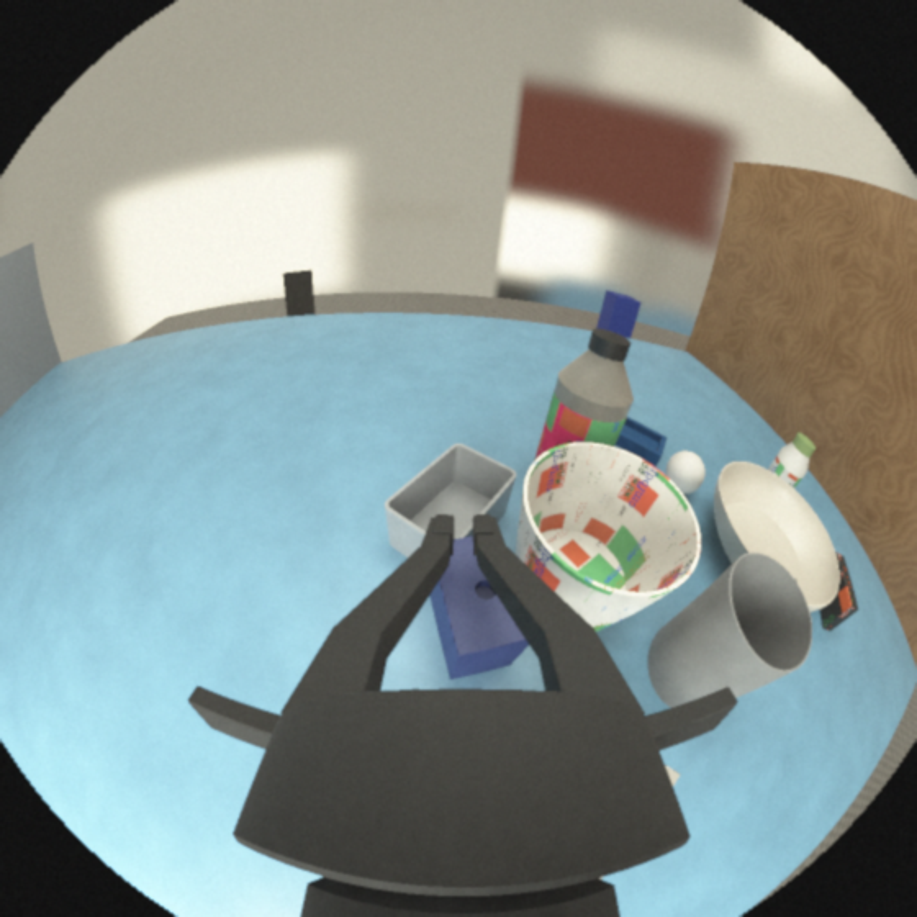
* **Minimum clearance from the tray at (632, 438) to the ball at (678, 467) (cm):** 1.2
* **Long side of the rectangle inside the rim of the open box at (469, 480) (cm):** 7.8
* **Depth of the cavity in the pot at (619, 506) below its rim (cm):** 7.4
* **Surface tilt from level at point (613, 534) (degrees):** 81
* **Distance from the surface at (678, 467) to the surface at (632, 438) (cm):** 6.8
